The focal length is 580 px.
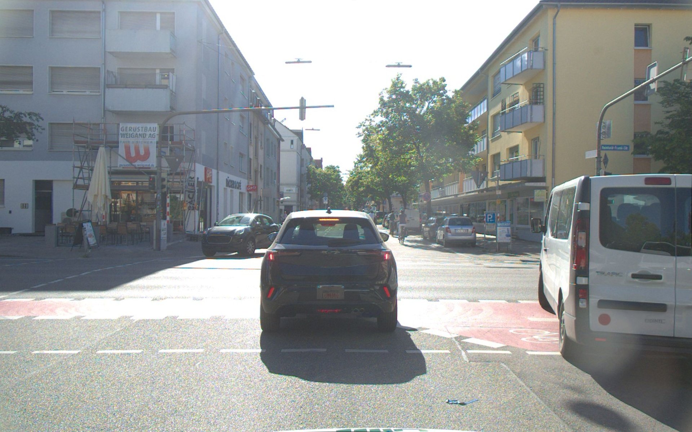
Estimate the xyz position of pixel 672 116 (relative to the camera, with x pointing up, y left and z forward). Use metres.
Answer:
(4.31, -15.08, 27.32)

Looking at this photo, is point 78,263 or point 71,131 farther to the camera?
point 71,131

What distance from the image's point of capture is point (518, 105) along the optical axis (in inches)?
1406

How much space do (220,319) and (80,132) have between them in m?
26.0

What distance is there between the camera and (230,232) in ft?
67.6

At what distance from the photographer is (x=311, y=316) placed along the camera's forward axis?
855 centimetres

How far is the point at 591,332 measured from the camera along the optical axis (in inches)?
219

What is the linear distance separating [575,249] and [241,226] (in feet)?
54.0

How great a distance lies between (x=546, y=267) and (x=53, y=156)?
93.2 ft

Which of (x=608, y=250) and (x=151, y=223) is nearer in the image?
(x=608, y=250)

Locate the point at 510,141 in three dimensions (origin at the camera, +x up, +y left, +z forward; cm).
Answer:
(439, -1028, 3771)

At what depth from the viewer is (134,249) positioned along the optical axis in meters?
23.6

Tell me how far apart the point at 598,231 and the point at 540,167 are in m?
26.8

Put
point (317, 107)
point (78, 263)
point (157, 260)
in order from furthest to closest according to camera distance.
point (317, 107) > point (157, 260) > point (78, 263)

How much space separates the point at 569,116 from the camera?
30.9 metres

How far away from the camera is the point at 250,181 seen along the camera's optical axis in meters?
48.7

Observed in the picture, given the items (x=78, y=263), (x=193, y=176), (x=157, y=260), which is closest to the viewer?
(x=78, y=263)

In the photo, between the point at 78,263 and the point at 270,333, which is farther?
the point at 78,263

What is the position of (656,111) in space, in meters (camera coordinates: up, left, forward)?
(5.11, -16.17, 30.90)

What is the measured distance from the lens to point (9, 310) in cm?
929

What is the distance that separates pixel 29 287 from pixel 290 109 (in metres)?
13.6

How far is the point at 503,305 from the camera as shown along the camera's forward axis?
9780 mm

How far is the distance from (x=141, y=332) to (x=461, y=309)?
4.85m
